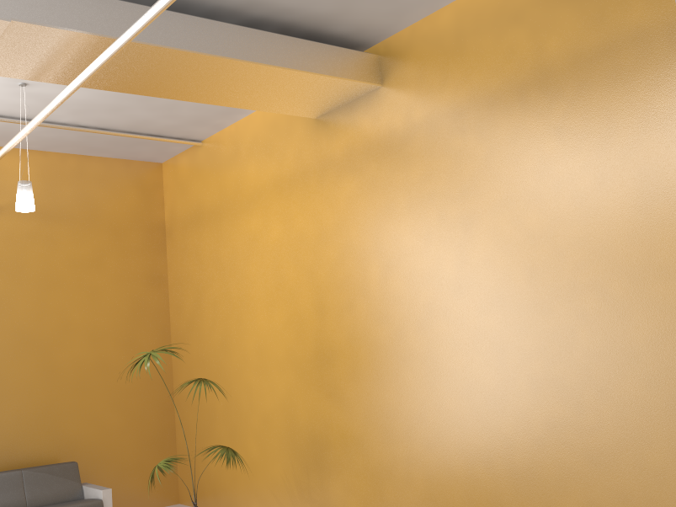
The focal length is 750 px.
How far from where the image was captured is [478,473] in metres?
5.82

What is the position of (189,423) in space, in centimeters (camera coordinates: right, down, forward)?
(-187, 214, 935)

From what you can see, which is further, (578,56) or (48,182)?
(48,182)

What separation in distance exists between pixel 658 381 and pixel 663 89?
1.82 meters

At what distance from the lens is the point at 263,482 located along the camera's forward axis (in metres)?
8.08

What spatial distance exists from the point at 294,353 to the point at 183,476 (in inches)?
116

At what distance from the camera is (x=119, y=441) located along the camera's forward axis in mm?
9143

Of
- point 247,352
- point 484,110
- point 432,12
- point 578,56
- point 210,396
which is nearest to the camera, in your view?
point 578,56

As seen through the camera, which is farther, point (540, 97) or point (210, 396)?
point (210, 396)

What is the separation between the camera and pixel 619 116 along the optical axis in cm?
498

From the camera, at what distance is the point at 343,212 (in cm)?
712

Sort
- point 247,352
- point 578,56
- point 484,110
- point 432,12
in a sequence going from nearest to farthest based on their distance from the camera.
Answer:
point 578,56 → point 484,110 → point 432,12 → point 247,352

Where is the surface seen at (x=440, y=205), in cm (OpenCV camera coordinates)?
(84, -40, 617)

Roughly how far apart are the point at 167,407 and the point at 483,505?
5074 mm

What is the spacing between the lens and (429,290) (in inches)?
246

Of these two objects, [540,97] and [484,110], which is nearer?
[540,97]

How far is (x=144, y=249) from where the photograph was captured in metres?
9.74

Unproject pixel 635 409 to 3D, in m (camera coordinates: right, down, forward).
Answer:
(1.89, 0.99, 4.86)

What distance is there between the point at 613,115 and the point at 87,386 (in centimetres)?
678

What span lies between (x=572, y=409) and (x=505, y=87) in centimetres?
240

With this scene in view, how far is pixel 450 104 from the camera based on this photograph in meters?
6.11

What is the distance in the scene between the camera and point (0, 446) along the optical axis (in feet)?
27.1

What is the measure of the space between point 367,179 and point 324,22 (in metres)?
1.46
